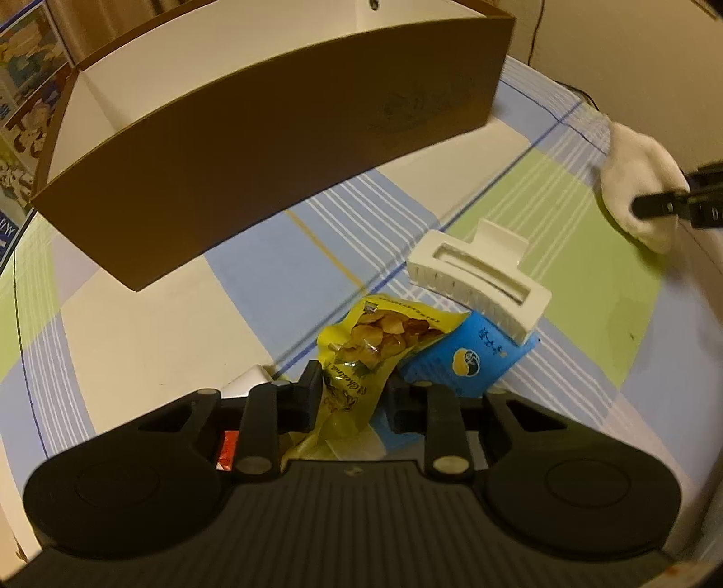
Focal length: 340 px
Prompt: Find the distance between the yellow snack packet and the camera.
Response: It's roughly 150 mm from the lens.

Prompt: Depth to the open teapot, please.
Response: I don't see any open teapot in this image.

